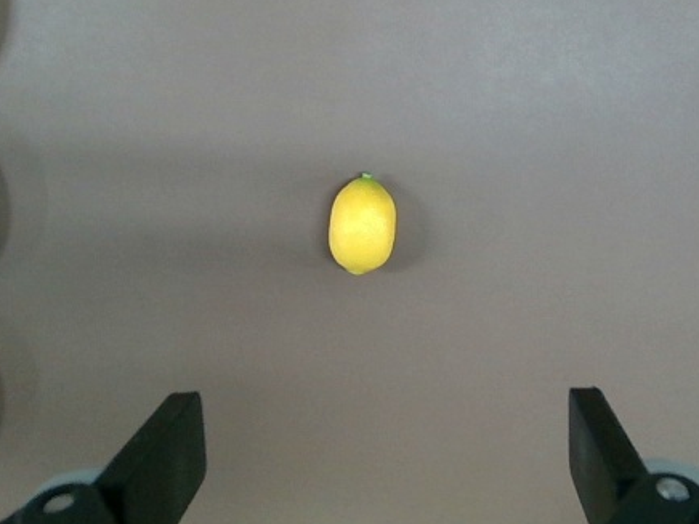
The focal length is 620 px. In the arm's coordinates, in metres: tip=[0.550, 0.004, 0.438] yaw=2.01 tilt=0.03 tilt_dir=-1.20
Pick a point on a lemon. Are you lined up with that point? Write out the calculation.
Lemon: pixel (363, 225)
Spot straight below the gripper: (426, 181)
Offset right in the image ≈ -0.053 m
Offset up in the image ≈ -0.029 m
Image right, in the arm's axes = (cos(yaw), sin(yaw)) = (cos(2.01), sin(2.01)) = (-0.425, 0.905)
Image up, in the arm's axes = (-sin(yaw), cos(yaw)) = (-0.905, -0.425)
Move = offset right × image right + offset up × image up = -0.053 × (-0.425, 0.905) + (-0.029) × (-0.905, -0.425) = (0.049, -0.036) m
New position = tip + move = (0.550, 0.004) + (0.049, -0.036) = (0.599, -0.032) m
Distance to move = √(0.049² + (-0.036)²) = 0.061 m
Lined up (within 0.02 m)? 0.061 ≥ 0.02, so no
